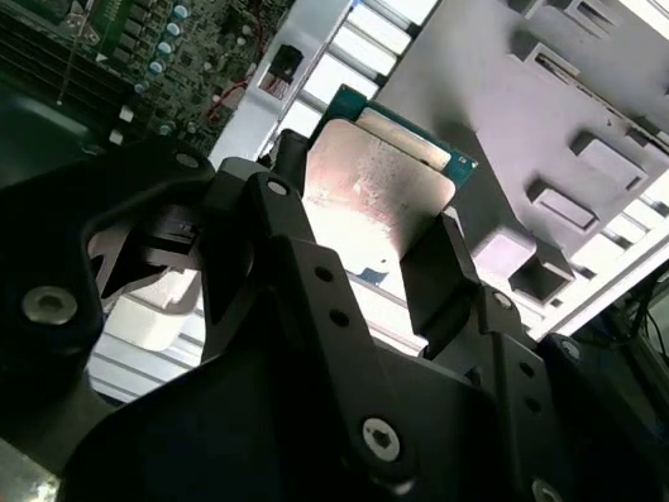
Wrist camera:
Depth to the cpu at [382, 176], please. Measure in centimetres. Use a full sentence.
Measured from the camera, the cpu at [382, 176] is 14.1 centimetres away.
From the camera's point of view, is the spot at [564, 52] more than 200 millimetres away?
Yes.
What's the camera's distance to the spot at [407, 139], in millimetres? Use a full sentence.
From where the picture was taken, the spot at [407, 139] is about 140 millimetres away.
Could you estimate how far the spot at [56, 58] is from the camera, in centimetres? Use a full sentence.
The distance from the camera to the spot at [56, 58] is 32.4 centimetres.
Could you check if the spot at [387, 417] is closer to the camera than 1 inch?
No.
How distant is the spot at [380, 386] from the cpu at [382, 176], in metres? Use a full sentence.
As the crow flies, the cpu at [382, 176] to the spot at [380, 386] is 0.079 metres.
